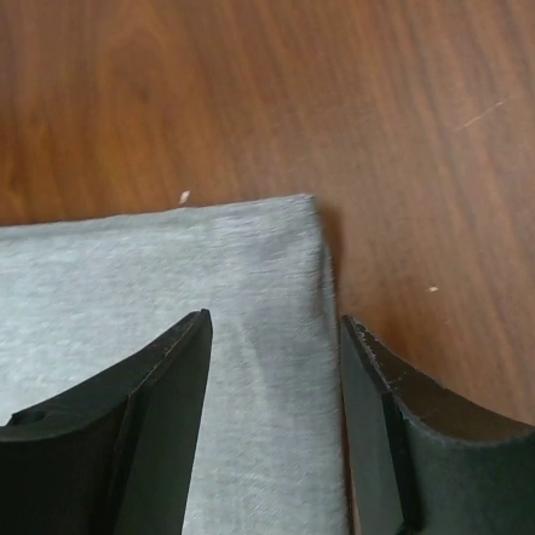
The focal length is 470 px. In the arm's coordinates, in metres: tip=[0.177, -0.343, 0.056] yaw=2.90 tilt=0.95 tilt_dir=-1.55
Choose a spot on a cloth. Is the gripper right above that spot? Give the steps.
Cloth: at (19, 311)
Going straight down, the gripper lands at: (305, 318)
Error right in the picture ≈ -0.136 m
Error up in the picture ≈ -0.001 m
Picture right, in the arm's axes = (cos(yaw), sin(yaw)) = (cos(2.90), sin(2.90)) = (-0.971, 0.239)
Picture up, in the arm's axes = (-sin(yaw), cos(yaw)) = (-0.239, -0.971)
Move = error right × picture right + error up × picture up = -0.136 × (-0.971, 0.239) + (-0.001) × (-0.239, -0.971) = (0.132, -0.032) m
Target = tip + move = (0.177, -0.343) + (0.132, -0.032) = (0.309, -0.375) m
Distance to move = √(0.132² + (-0.032)²) = 0.136 m
Lined up (within 0.02 m)? 0.136 ≥ 0.02, so no
